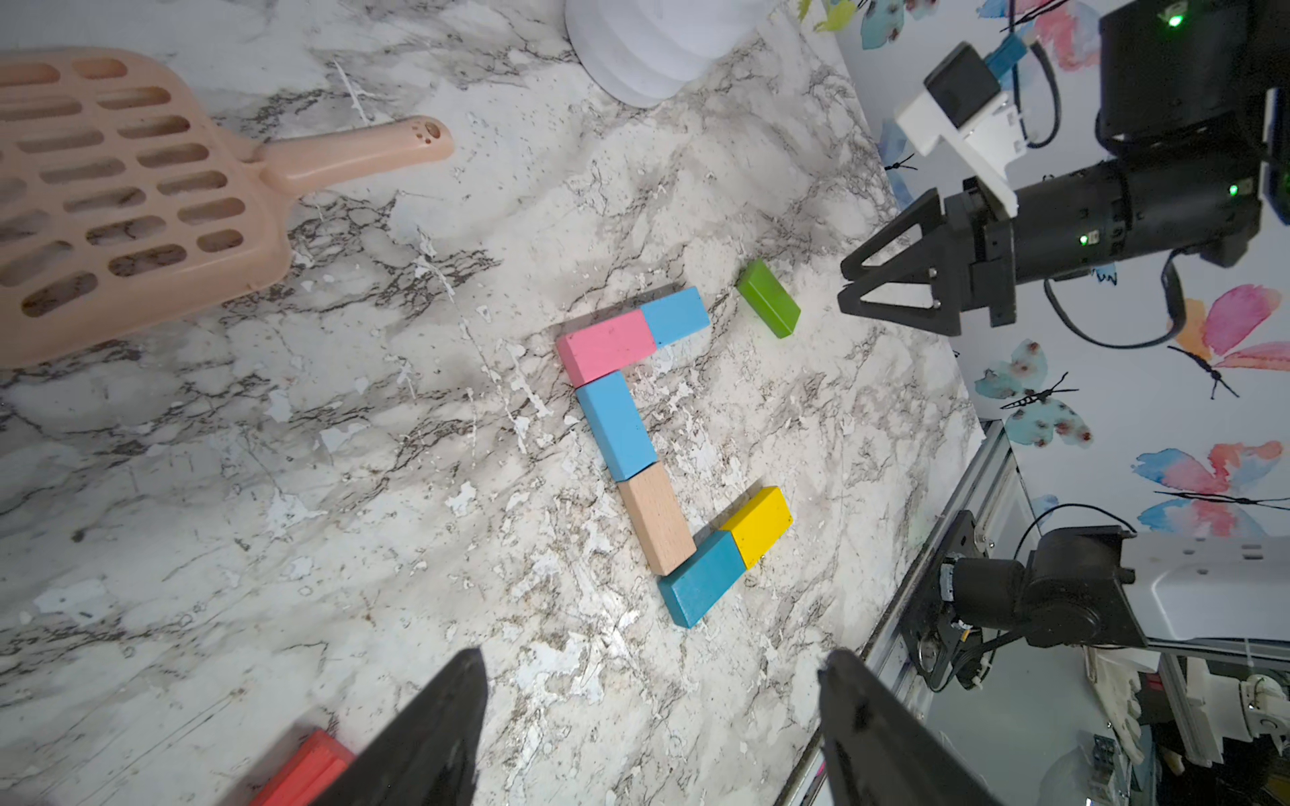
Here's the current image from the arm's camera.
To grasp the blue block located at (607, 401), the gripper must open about 0.031 m.
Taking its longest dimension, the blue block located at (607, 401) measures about 0.058 m.
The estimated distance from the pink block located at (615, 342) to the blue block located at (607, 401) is 0.036 m.
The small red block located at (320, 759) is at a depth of 0.171 m.
